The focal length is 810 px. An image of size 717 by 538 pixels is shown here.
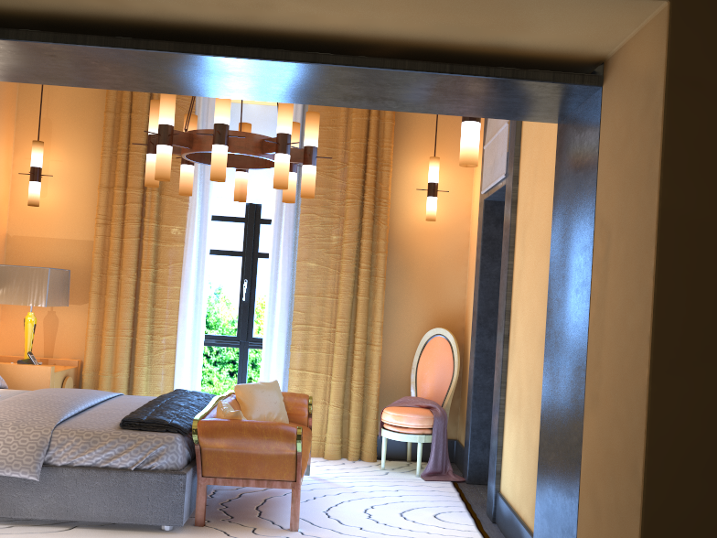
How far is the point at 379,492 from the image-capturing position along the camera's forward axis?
5615mm

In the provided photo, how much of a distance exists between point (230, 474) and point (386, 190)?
2990mm

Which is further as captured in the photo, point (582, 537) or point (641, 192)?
point (582, 537)

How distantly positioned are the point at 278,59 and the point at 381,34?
0.36 metres

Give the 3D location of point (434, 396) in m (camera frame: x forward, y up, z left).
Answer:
(6.60, -1.04, -0.63)

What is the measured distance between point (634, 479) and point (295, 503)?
2738 mm

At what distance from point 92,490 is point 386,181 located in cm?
347

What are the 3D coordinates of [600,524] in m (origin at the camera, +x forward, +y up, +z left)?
(2.44, -0.78, -0.74)

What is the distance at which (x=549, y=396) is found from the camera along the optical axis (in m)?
3.14

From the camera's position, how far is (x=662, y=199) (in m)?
2.15

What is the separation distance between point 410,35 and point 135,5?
2.82 feet

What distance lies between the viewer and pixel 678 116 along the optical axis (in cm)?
217

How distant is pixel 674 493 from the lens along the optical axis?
2.13 m

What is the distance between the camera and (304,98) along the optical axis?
3188mm

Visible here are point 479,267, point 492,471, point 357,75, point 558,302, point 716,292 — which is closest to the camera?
point 716,292

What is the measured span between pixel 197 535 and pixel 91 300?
2.89 meters

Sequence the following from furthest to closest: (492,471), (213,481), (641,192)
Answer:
(492,471) → (213,481) → (641,192)

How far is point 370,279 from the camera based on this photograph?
22.3 ft

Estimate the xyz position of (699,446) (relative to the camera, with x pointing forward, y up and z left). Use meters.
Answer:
(2.13, -0.48, -0.91)

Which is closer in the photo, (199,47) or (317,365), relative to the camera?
(199,47)

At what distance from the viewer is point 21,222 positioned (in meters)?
6.91

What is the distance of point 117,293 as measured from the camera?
22.0 ft
